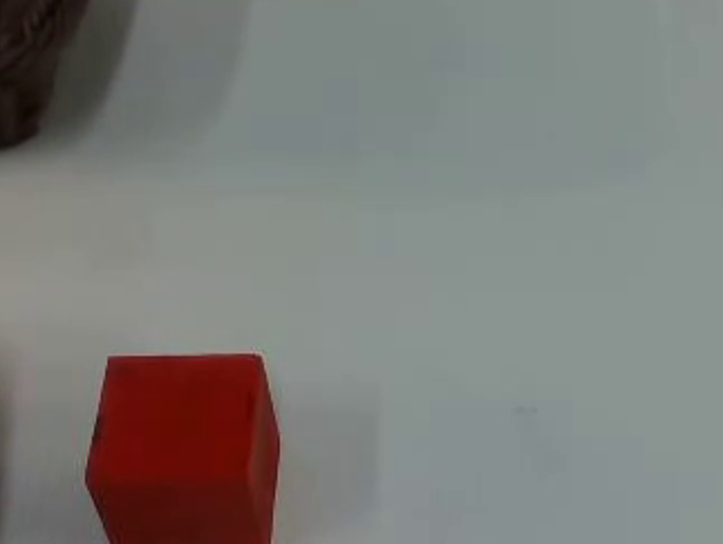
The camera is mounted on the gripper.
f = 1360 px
Operator: Camera distance of the point at column 453, row 41?
A) 1.036 m
B) 0.629 m
Robot: B)
Operator: Figure out whether the point at column 224, row 81 or the red cube at column 186, row 460 is nearer the camera.
A) the point at column 224, row 81
B) the red cube at column 186, row 460
Robot: B)
Operator: Quick one: depth of the point at column 10, row 493?
A) 0.991 m
B) 0.473 m
Robot: B)
Operator: The point at column 417, row 39 vs the point at column 406, row 464: is the first one nearer the camera?
A) No
B) Yes
Robot: A)
Operator: What is the distance between the camera and the point at column 717, row 388?
A) 0.046 m
B) 0.218 m
C) 0.476 m
D) 0.100 m
Robot: C)
